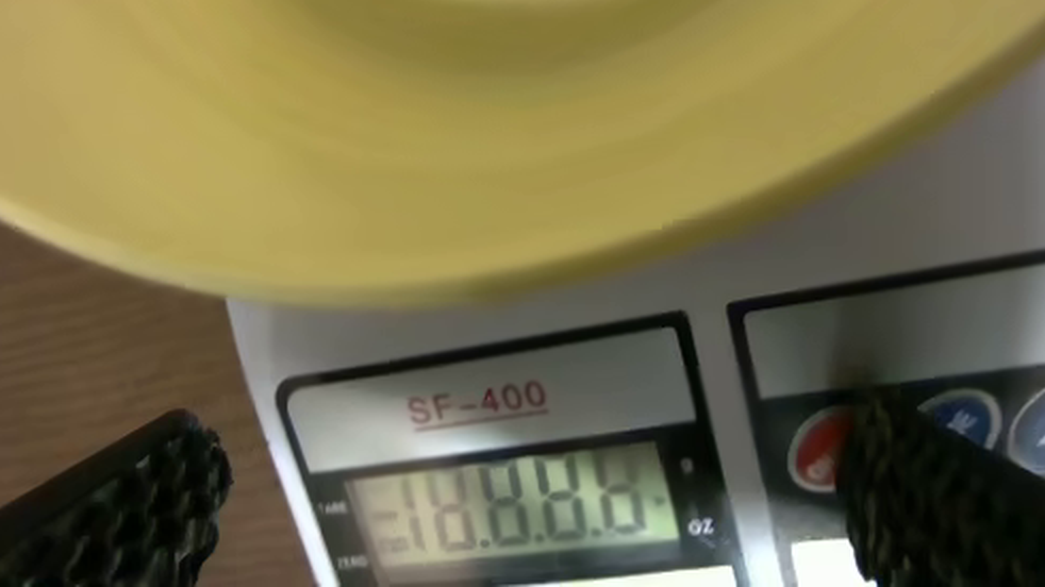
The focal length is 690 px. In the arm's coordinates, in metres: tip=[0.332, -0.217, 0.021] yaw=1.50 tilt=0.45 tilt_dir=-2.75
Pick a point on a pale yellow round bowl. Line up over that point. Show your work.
Pale yellow round bowl: pixel (377, 64)
Spot straight below the gripper: (538, 424)
Offset right in the image: about -0.015 m
Offset up in the image: about 0.050 m
Image right, in the arm's axes = (cos(yaw), sin(yaw)) = (cos(1.50), sin(1.50)) = (0.071, 0.997)
Image up, in the arm's axes = (-sin(yaw), cos(yaw)) = (-0.997, 0.071)
Move = offset right * image right + offset up * image up = -0.015 * (0.071, 0.997) + 0.050 * (-0.997, 0.071) = (-0.051, -0.011) m
Goal = tip + move = (0.332, -0.217) + (-0.051, -0.011) = (0.281, -0.228) m
Length of the move = sqrt((-0.051)^2 + (-0.011)^2) = 0.052 m
Lined up before moving (within 0.02 m)? 0.052 >= 0.02, so no
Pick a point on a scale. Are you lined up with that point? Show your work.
Scale: pixel (571, 437)
Spot straight below the gripper: (538, 424)
Offset right in the image: about 0.005 m
Offset up in the image: about -0.002 m
Image right, in the arm's axes = (cos(yaw), sin(yaw)) = (cos(1.50), sin(1.50)) = (0.071, 0.997)
Image up, in the arm's axes = (-sin(yaw), cos(yaw)) = (-0.997, 0.071)
Move = offset right * image right + offset up * image up = 0.005 * (0.071, 0.997) + (-0.002) * (-0.997, 0.071) = (0.002, 0.005) m
Goal = tip + move = (0.332, -0.217) + (0.002, 0.005) = (0.334, -0.212) m
Length of the move = sqrt(0.002^2 + 0.005^2) = 0.005 m
Lined up (within 0.02 m)? 0.005 < 0.02, so yes
